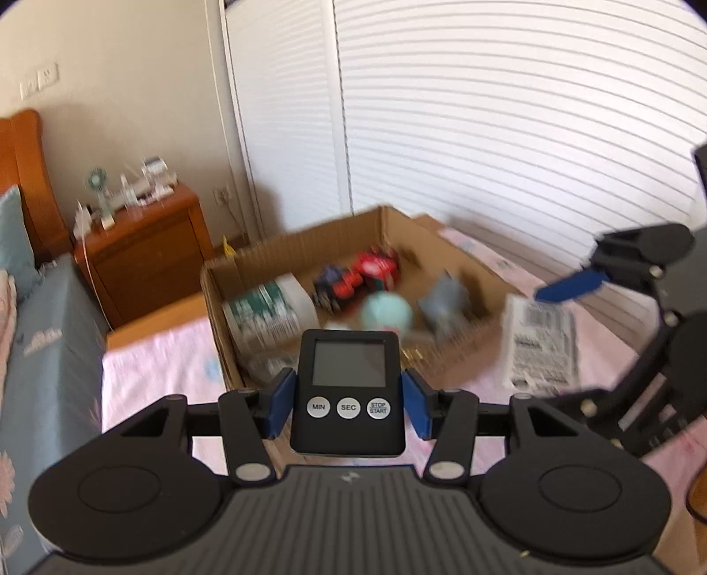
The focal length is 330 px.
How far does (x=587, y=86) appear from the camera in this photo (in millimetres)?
289

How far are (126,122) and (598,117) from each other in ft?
4.781

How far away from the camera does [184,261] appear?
1.039 metres

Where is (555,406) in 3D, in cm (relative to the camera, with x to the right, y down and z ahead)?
(10.0, 5.3, 13.0)

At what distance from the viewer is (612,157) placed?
317 millimetres

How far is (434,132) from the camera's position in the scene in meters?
0.549

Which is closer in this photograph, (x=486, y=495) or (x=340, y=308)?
(x=486, y=495)

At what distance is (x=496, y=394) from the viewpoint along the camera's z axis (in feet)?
0.877

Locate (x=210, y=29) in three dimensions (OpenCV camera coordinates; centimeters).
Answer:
(-58.1, -111.7, 94.2)

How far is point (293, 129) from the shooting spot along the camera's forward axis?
938 mm

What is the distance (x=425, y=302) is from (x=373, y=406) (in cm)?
18.7

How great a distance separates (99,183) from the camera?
86.4 centimetres

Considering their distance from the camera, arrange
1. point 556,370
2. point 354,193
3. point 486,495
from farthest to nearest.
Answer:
point 354,193 > point 556,370 > point 486,495

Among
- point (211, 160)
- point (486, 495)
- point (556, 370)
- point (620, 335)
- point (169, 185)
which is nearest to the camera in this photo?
point (486, 495)

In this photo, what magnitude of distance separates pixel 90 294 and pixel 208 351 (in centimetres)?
85.4

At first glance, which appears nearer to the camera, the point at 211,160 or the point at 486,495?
the point at 486,495

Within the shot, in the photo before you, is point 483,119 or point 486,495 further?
point 483,119

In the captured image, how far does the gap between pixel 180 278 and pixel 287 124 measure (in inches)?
25.30

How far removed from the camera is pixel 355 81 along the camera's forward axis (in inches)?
24.42

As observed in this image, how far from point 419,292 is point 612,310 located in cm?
36.2

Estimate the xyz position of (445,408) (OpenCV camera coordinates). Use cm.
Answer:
(3.2, 3.7, 10.1)

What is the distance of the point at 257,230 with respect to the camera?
5.185ft

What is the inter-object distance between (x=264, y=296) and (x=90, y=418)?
1.654 feet
